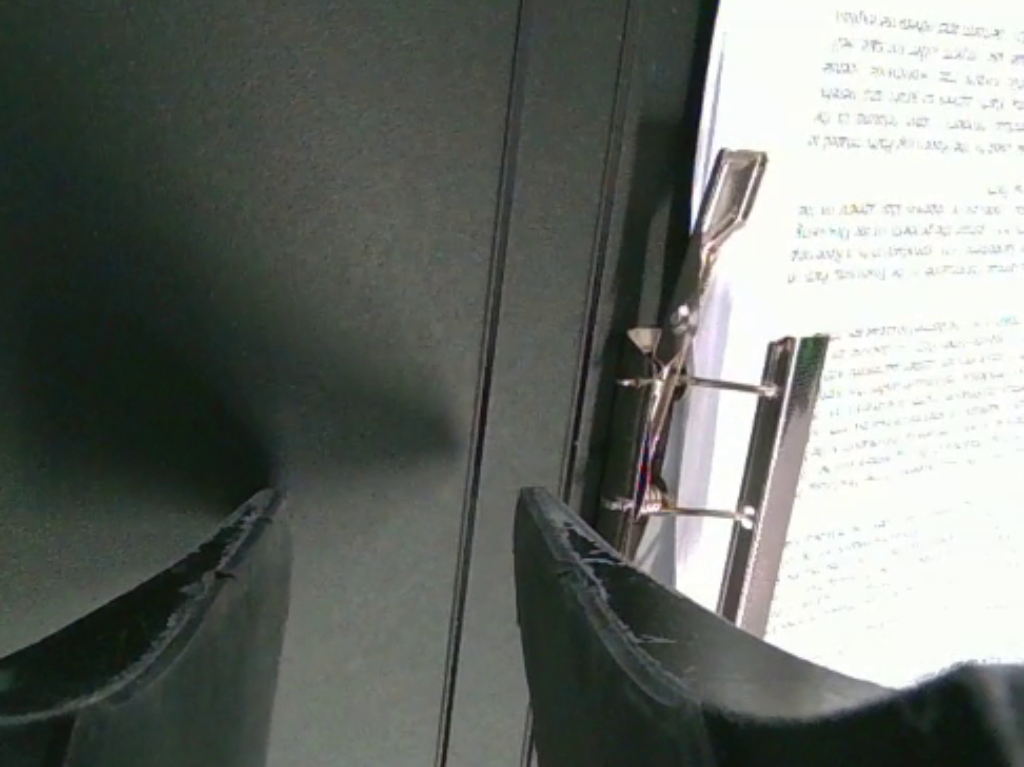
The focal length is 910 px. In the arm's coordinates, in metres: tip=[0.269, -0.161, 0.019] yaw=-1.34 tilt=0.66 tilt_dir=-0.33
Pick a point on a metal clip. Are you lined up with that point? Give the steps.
Metal clip: pixel (660, 411)
Spot straight below the gripper: (373, 489)
Error right in the image ≈ 0.060 m
Error up in the image ≈ 0.006 m
Image right, in the arm's axes = (cos(yaw), sin(yaw)) = (cos(-1.34), sin(-1.34)) = (0.229, -0.973)
Image up, in the arm's axes = (-sin(yaw), cos(yaw)) = (0.973, 0.229)
Move = error right × image right + error up × image up = 0.060 × (0.229, -0.973) + 0.006 × (0.973, 0.229) = (0.020, -0.057) m
Goal = tip + move = (0.269, -0.161) + (0.020, -0.057) = (0.289, -0.218) m
Distance to move = √(0.020² + (-0.057)²) = 0.060 m
Lined up (within 0.02 m)? 0.060 ≥ 0.02, so no
